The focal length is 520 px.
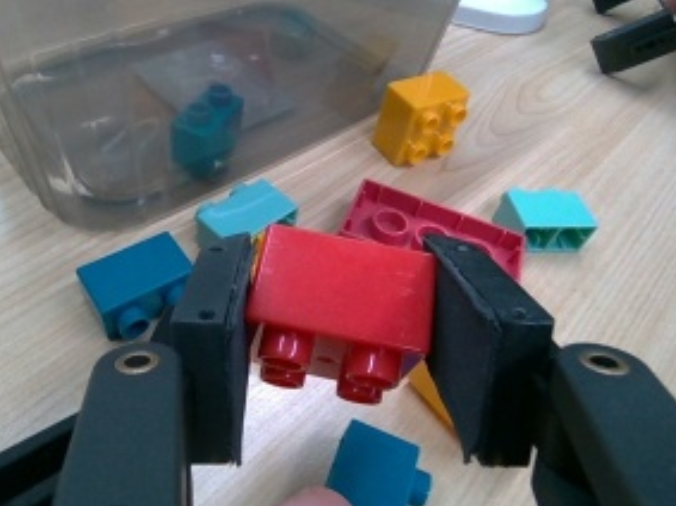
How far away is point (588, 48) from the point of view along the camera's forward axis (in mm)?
348

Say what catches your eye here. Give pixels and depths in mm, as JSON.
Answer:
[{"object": "red brick", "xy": [340, 287], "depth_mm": 91}]

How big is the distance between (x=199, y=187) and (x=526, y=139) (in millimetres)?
168

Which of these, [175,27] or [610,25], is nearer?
[175,27]

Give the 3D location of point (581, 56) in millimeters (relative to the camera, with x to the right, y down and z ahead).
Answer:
(153, -125, 339)

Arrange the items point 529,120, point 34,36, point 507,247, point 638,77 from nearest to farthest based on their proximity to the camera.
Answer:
1. point 34,36
2. point 507,247
3. point 529,120
4. point 638,77

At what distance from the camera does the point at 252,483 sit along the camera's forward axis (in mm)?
138

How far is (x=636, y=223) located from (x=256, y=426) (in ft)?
0.623

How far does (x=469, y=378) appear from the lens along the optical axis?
8.0 centimetres

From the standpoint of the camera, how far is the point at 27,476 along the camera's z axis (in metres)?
0.061

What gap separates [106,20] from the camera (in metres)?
0.118

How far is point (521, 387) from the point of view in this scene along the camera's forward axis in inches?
2.97

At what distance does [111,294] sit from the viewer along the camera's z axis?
0.148 m

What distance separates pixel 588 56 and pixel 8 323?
1.159 feet

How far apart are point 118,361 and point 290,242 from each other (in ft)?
0.124

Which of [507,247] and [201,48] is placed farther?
[507,247]

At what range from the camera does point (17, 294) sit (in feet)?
0.520

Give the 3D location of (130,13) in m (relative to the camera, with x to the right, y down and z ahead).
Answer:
(-0.050, -0.058, 0.121)
